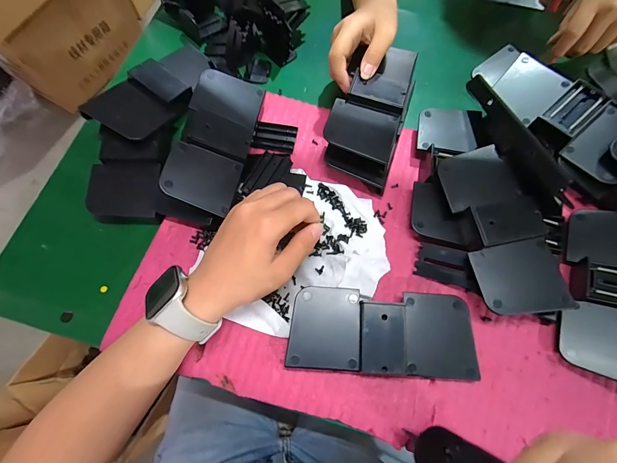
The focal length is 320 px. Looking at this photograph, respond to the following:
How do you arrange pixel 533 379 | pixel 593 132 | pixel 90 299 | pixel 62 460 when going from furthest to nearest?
pixel 90 299, pixel 593 132, pixel 533 379, pixel 62 460

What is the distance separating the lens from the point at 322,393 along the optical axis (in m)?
0.28

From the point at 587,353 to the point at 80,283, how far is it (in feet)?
1.70

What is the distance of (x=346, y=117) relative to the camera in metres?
0.33

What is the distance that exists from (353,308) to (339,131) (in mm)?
175

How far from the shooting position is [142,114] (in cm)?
35.8

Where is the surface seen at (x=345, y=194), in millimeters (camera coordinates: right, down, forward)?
(40, -40, 345)

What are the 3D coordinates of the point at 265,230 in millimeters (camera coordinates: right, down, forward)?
(-33, -1, 243)

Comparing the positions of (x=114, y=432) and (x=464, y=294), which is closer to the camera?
(x=114, y=432)

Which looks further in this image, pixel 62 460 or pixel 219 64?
pixel 219 64

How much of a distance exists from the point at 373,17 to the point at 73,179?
14.46 inches

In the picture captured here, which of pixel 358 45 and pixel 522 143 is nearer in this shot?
pixel 522 143

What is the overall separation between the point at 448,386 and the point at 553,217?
198 mm

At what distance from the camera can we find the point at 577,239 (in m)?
0.32

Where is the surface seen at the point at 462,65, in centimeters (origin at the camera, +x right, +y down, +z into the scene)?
(20.7, -22.4, 42.7)

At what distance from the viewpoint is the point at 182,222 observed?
343 mm

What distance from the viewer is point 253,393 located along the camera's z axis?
0.29 m

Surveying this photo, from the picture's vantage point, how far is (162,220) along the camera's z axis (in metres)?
0.34

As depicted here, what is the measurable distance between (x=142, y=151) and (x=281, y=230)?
0.21m

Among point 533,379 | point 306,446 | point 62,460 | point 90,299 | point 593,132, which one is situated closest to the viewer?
point 62,460

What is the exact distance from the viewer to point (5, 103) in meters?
1.33

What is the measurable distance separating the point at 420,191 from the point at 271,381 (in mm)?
241

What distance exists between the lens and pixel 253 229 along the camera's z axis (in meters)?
0.24
